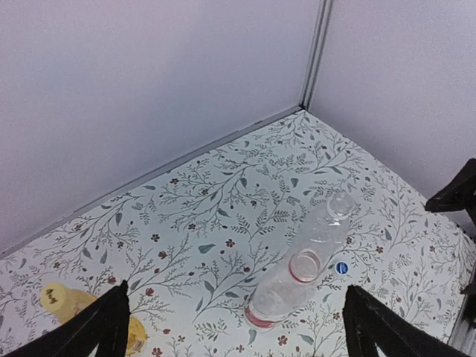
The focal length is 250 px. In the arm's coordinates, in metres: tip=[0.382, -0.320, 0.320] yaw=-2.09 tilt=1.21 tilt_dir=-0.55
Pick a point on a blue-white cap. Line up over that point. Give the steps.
Blue-white cap: at (341, 267)
Going straight down, the gripper lands at: (219, 352)
Gap right in the image ≈ 0.218 m
Gap up in the image ≈ 0.139 m
Image right, in the arm's axes = (cos(yaw), sin(yaw)) = (cos(-2.09), sin(-2.09)) = (-0.496, -0.868)
Image up, in the arm's axes = (-sin(yaw), cos(yaw)) = (0.868, -0.496)
Move = gap right × image right + gap up × image up = 0.218 × (-0.496, -0.868) + 0.139 × (0.868, -0.496) = (0.013, -0.258) m
Goal = tip + move = (0.382, -0.320) + (0.013, -0.258) = (0.395, -0.578) m
Length of the move = √(0.013² + (-0.258)²) = 0.258 m
Lined up before moving (within 0.02 m)? 0.258 ≥ 0.02, so no
